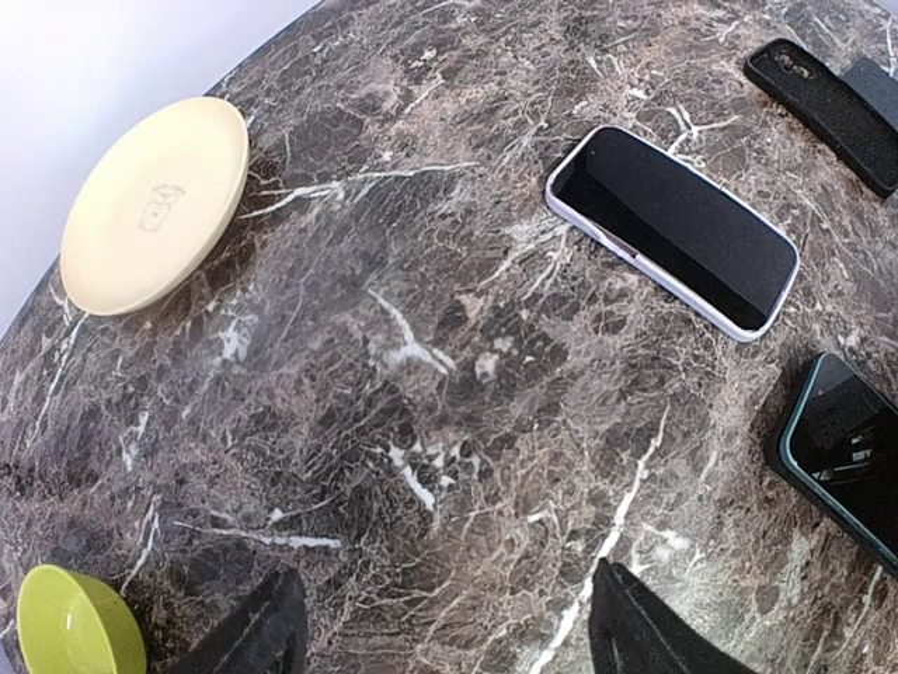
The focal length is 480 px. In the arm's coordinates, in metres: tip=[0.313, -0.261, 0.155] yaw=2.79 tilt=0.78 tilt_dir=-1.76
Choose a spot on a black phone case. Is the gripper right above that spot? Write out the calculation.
Black phone case: at (820, 87)
Spot straight below the gripper: (495, 544)
Error right in the picture ≈ 0.285 m
Error up in the picture ≈ 0.288 m
Picture right, in the arm's axes = (cos(yaw), sin(yaw)) = (cos(2.79), sin(2.79)) = (-0.939, 0.344)
Picture up, in the arm's axes = (-sin(yaw), cos(yaw)) = (-0.344, -0.939)
Move = error right × picture right + error up × picture up = 0.285 × (-0.939, 0.344) + 0.288 × (-0.344, -0.939) = (-0.367, -0.172) m
New position = tip + move = (0.313, -0.261) + (-0.367, -0.172) = (-0.054, -0.433) m
Distance to move = √((-0.367)² + (-0.172)²) = 0.405 m
Lined up (within 0.02 m)? 0.405 ≥ 0.02, so no
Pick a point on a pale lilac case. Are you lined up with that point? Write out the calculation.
Pale lilac case: at (664, 280)
Spot straight below the gripper: (495, 544)
Error right in the picture ≈ 0.100 m
Error up in the picture ≈ 0.129 m
Picture right, in the arm's axes = (cos(yaw), sin(yaw)) = (cos(2.79), sin(2.79)) = (-0.939, 0.344)
Picture up, in the arm's axes = (-sin(yaw), cos(yaw)) = (-0.344, -0.939)
Move = error right × picture right + error up × picture up = 0.100 × (-0.939, 0.344) + 0.129 × (-0.344, -0.939) = (-0.138, -0.087) m
New position = tip + move = (0.313, -0.261) + (-0.138, -0.087) = (0.175, -0.348) m
Distance to move = √((-0.138)² + (-0.087)²) = 0.163 m
Lined up (within 0.02 m)? 0.163 ≥ 0.02, so no
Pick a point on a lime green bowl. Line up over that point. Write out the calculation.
Lime green bowl: at (70, 625)
Spot straight below the gripper: (495, 544)
Error right in the picture ≈ -0.293 m
Error up in the picture ≈ -0.088 m
Picture right, in the arm's axes = (cos(yaw), sin(yaw)) = (cos(2.79), sin(2.79)) = (-0.939, 0.344)
Picture up, in the arm's axes = (-sin(yaw), cos(yaw)) = (-0.344, -0.939)
Move = error right × picture right + error up × picture up = -0.293 × (-0.939, 0.344) + (-0.088) × (-0.344, -0.939) = (0.305, -0.018) m
New position = tip + move = (0.313, -0.261) + (0.305, -0.018) = (0.618, -0.279) m
Distance to move = √(0.305² + (-0.018)²) = 0.306 m
Already lined up (within 0.02 m)? 0.306 ≥ 0.02, so no
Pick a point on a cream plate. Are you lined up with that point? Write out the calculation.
Cream plate: at (153, 204)
Spot straight below the gripper: (495, 544)
Error right in the picture ≈ -0.261 m
Error up in the picture ≈ 0.245 m
Picture right, in the arm's axes = (cos(yaw), sin(yaw)) = (cos(2.79), sin(2.79)) = (-0.939, 0.344)
Picture up, in the arm's axes = (-sin(yaw), cos(yaw)) = (-0.344, -0.939)
Move = error right × picture right + error up × picture up = -0.261 × (-0.939, 0.344) + 0.245 × (-0.344, -0.939) = (0.161, -0.320) m
New position = tip + move = (0.313, -0.261) + (0.161, -0.320) = (0.474, -0.581) m
Distance to move = √(0.161² + (-0.320)²) = 0.358 m
Lined up (within 0.02 m)? 0.358 ≥ 0.02, so no
